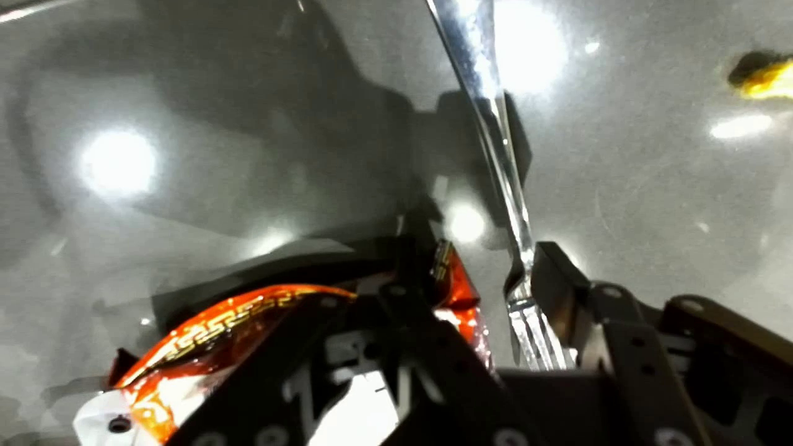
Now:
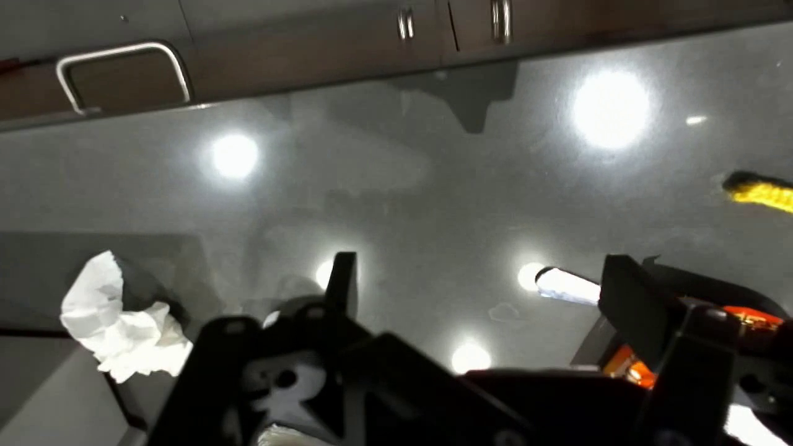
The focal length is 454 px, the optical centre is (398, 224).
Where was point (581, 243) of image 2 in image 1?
[539, 201]
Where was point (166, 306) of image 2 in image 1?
out of view
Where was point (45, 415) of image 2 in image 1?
out of view
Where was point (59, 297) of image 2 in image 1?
out of view
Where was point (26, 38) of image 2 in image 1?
out of view
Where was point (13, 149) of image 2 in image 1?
out of view
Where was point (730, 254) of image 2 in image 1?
[737, 178]
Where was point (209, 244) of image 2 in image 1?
out of view
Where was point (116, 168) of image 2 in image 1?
out of view
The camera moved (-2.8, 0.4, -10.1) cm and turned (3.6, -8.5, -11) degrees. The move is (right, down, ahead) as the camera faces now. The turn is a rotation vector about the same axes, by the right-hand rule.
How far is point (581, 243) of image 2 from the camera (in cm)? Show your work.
Match in image 1: (539, 201)
Lens distortion: small
With the camera's turn undone = (539, 201) rotated by (-3.6, 8.5, 11) degrees = (616, 265)
Parallax in x = 616 - 581 = 35 px
Pixels from centre = 616 - 398 = 218 px
Depth = (focal length × move right - pixels from centre × move ahead) / parallax = (454 × (-2.8) - 218 × (-10.1)) / 35 = (-1271.2 - (-2201.8)) / 35 = 930.6 / 35 = 26.6 cm
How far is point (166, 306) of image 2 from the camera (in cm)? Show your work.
Match in image 1: out of view, so can't triangulate
Depth ≈ 33.3 cm
